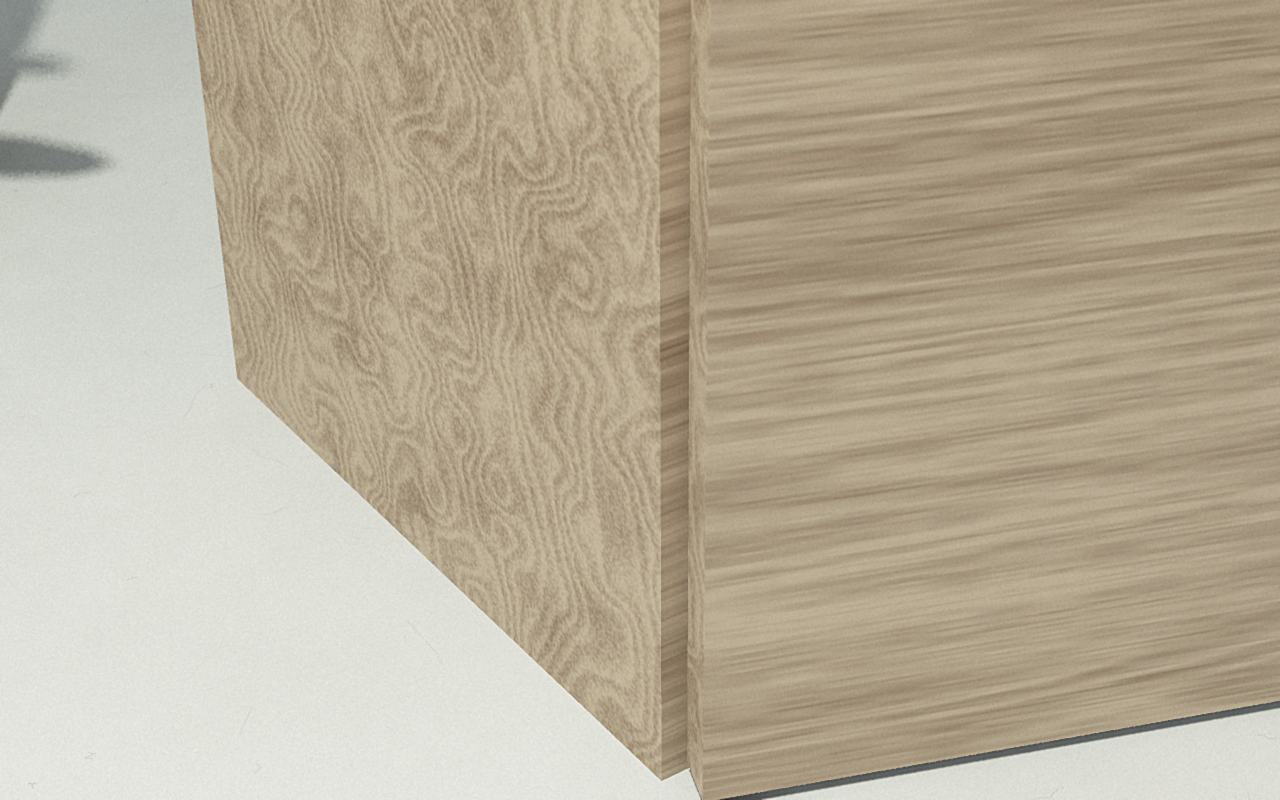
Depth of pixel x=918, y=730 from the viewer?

50.6 cm.

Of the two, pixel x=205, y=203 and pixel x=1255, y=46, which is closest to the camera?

Pixel x=1255, y=46.

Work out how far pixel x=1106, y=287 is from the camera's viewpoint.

45.5 cm.

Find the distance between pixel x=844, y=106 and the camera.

41.8 cm.

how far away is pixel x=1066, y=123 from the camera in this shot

43.2 cm.

